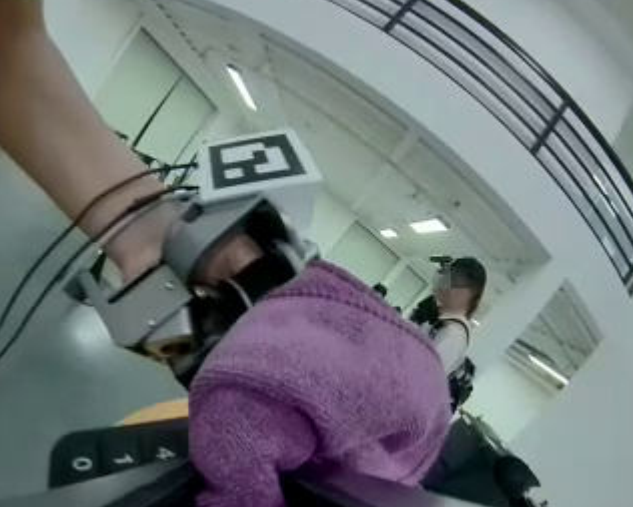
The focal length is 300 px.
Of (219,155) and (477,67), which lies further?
(477,67)

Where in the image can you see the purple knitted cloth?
[313,377]

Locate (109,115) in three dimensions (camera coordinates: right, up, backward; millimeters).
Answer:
(-3037, 2293, -3876)

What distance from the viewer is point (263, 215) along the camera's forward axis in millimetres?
153

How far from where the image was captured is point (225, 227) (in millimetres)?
145

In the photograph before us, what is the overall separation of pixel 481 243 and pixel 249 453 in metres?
4.10

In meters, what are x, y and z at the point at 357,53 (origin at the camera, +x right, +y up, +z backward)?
(0.369, 1.559, -2.263)

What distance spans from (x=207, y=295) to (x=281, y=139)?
0.363 feet

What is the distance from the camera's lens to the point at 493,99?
7.878 feet

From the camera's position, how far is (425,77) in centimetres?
224.1

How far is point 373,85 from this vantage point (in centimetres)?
226.9

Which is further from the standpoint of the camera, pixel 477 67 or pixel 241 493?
pixel 477 67

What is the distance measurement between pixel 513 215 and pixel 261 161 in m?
2.64

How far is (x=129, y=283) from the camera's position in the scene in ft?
0.51

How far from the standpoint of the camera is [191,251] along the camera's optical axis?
0.14 m

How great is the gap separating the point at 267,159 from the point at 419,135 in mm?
2587

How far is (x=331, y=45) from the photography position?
2.27m

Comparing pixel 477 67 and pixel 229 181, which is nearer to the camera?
pixel 229 181
